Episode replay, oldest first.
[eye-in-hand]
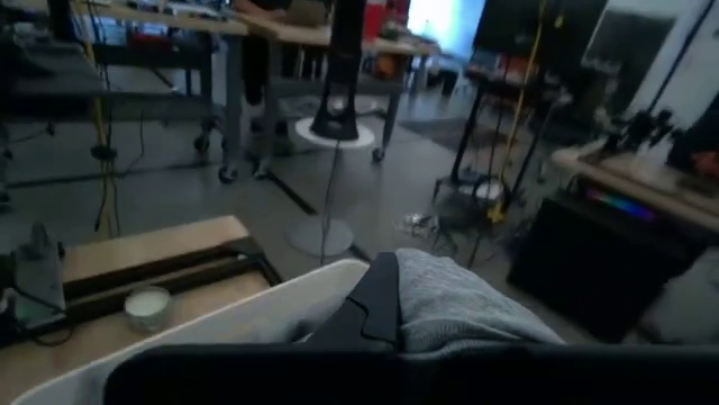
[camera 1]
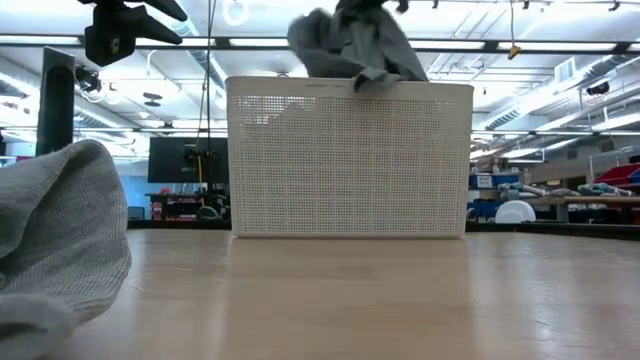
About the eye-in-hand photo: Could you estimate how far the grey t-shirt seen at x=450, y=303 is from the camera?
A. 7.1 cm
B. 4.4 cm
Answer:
A
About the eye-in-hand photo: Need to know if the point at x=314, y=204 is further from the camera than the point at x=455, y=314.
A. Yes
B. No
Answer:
A
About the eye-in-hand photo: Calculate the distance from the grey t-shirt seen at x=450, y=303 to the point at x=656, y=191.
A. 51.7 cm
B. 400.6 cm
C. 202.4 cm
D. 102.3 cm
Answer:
C
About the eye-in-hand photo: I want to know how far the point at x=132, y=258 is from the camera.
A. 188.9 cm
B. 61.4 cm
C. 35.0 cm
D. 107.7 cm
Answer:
B
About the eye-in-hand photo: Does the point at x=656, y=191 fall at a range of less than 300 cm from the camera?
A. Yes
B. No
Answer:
A
